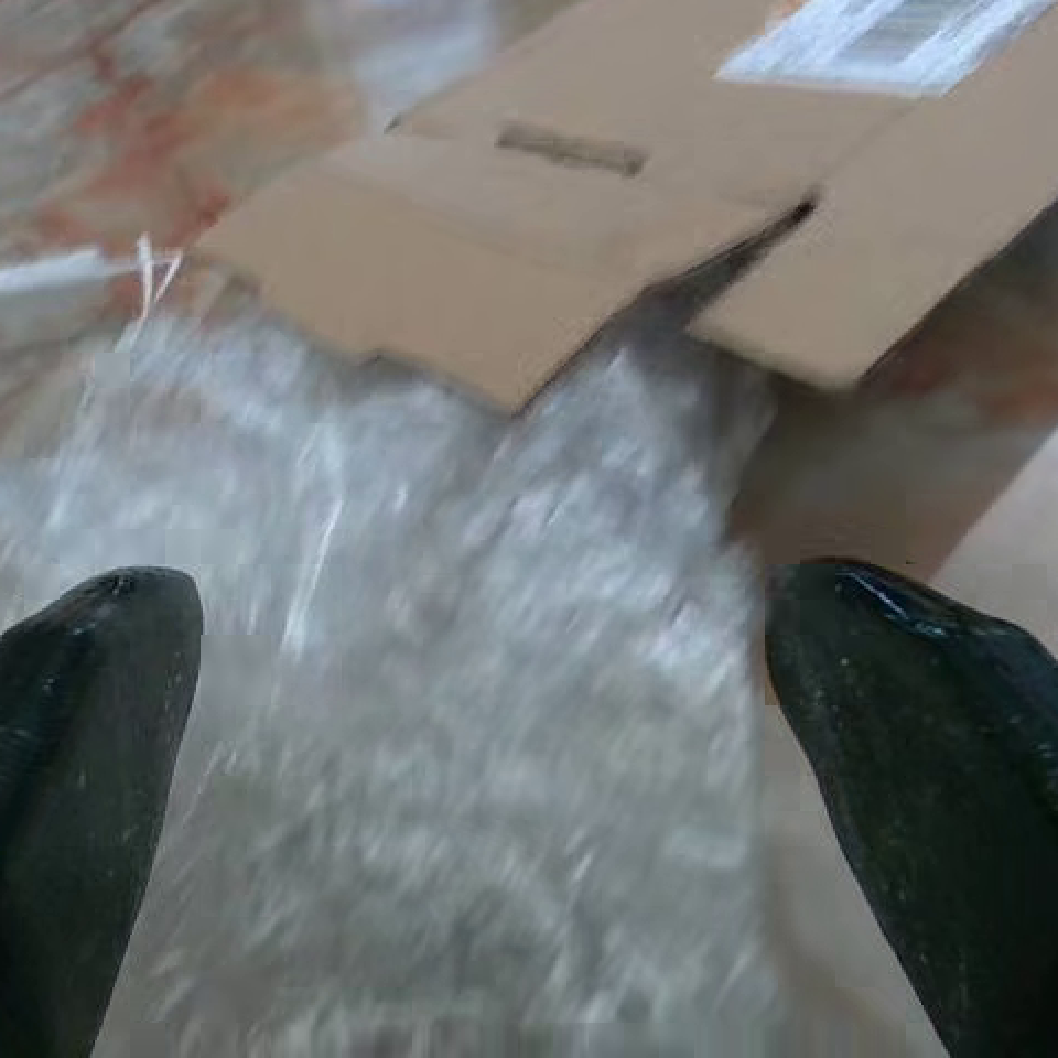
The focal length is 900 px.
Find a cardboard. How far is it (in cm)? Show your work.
Pixel: (463, 243)
Opposite edges: (245, 204), (1048, 204)
Size in pixels = 1048 - 245 = 803 px
Actual size ≈ 15.1 cm
Depth = focal length · actual size / size in pixels = 900 · 15.1 / 803 = 16.9 cm
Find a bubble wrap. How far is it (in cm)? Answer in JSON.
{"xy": [459, 832], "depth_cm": 10.0}
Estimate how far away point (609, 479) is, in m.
0.113
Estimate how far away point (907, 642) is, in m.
0.074
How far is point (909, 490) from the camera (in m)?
0.158
